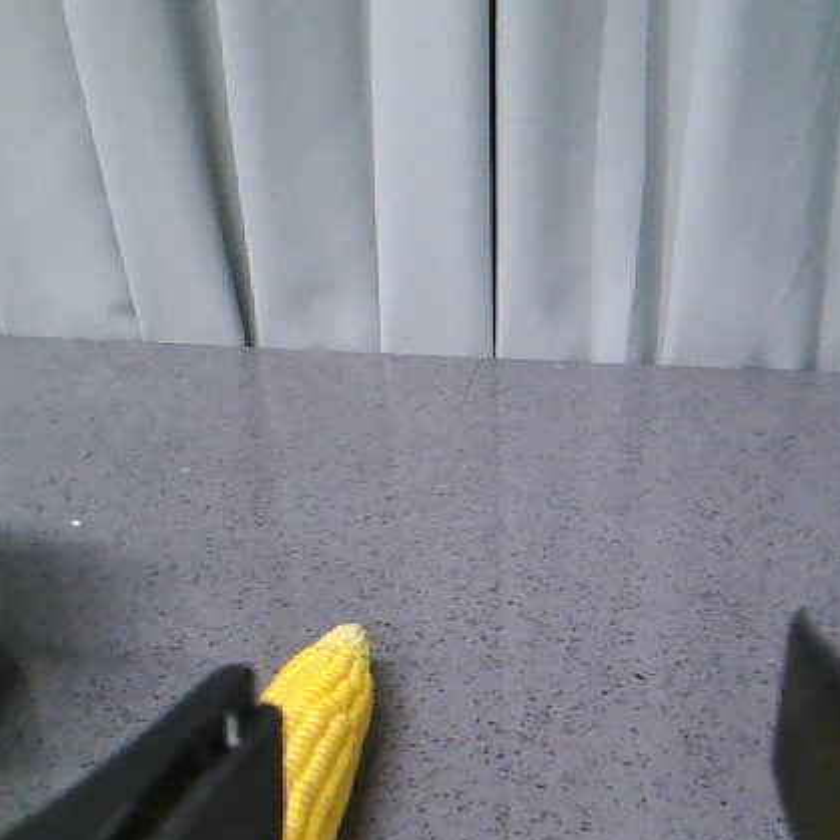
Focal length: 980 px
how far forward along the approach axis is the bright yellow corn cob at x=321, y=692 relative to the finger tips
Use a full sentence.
Counting only the direction the gripper points, the bright yellow corn cob at x=321, y=692 is ahead of the jaw tips by 0.220 m.
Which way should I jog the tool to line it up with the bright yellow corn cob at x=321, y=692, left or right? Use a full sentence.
In the photo, the bright yellow corn cob at x=321, y=692 is found to the left of the gripper.
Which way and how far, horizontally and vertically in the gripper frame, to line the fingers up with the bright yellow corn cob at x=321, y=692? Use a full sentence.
To line the gripper up with the bright yellow corn cob at x=321, y=692 in its own frame, it should move 0.074 m to the left and 0.143 m down.
